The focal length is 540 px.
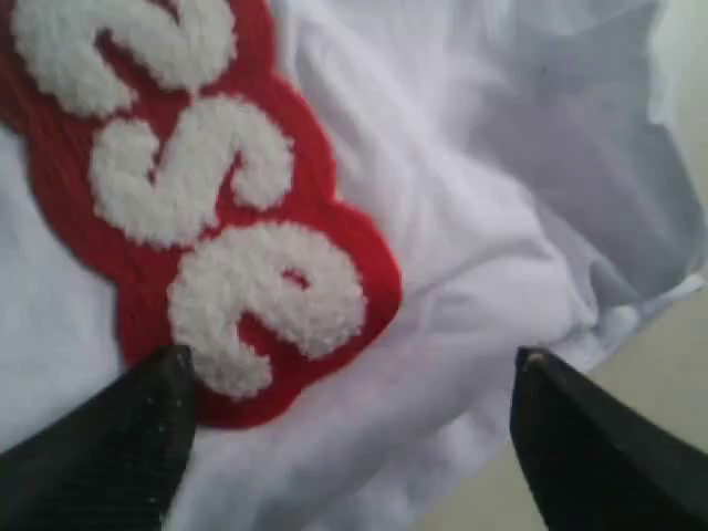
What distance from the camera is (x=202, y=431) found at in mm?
133

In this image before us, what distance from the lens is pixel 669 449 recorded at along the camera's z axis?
3.09 inches

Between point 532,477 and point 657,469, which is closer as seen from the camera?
point 657,469

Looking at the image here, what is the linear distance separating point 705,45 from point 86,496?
0.355m

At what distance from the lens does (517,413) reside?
11.7 cm

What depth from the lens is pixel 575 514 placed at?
0.091 m

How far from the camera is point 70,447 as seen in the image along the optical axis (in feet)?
0.252

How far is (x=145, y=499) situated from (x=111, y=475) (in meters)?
0.016

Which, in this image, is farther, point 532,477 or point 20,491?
point 532,477

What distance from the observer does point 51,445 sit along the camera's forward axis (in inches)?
3.04

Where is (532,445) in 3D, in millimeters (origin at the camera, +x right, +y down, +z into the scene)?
(36, 40, 108)

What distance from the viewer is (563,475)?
96 mm

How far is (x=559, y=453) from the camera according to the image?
0.319 feet

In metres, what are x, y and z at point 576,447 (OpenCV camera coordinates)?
(0.037, 0.034, 0.091)

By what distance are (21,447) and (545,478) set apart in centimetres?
8.8

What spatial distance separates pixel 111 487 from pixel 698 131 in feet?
1.055
